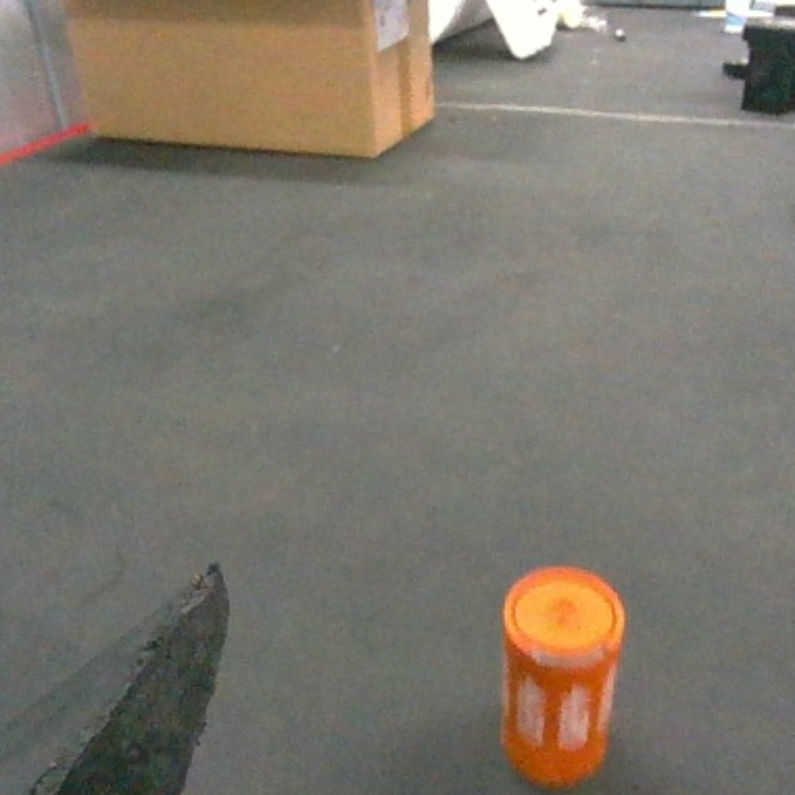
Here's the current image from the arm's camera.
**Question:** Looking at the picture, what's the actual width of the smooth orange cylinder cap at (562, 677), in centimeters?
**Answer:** 4.2 cm.

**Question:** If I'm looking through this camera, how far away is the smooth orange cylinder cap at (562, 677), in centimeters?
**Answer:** 30.5 cm.

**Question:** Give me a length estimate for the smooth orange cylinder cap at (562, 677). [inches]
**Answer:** 3.7 in.

